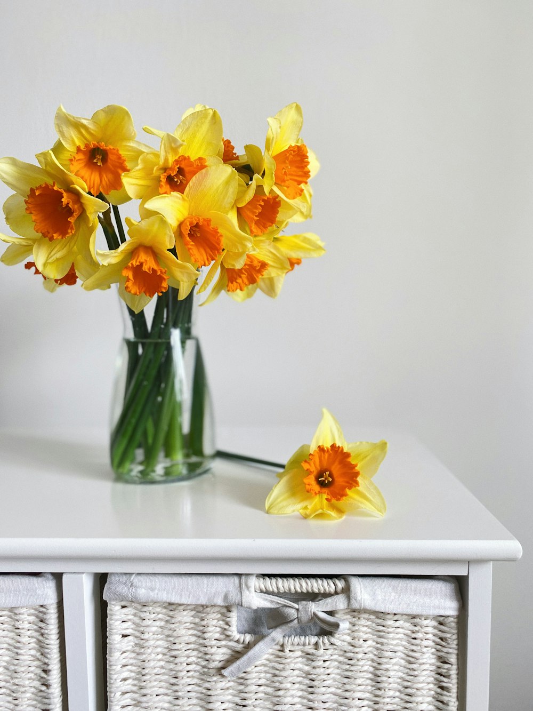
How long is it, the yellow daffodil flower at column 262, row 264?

Probably 113 mm.

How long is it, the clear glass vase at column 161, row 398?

Probably 172 mm.

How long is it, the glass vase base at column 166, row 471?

Probably 89 mm.

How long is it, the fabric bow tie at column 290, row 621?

Probably 114 mm.

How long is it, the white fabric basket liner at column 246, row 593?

Probably 277 mm.

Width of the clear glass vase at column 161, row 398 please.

87 mm

